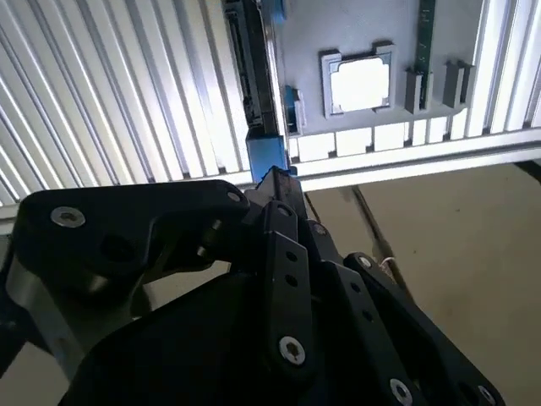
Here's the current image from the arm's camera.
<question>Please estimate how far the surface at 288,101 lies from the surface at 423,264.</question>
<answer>139.0 centimeters.</answer>
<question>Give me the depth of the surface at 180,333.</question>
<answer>6.3 centimeters.</answer>
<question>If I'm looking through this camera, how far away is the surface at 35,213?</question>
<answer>6.6 centimeters.</answer>
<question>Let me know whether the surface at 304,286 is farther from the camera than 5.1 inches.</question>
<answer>No.</answer>
